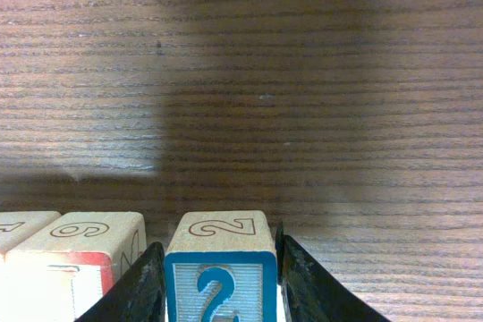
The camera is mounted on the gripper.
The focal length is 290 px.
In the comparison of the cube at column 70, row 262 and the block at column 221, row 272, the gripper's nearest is the block.
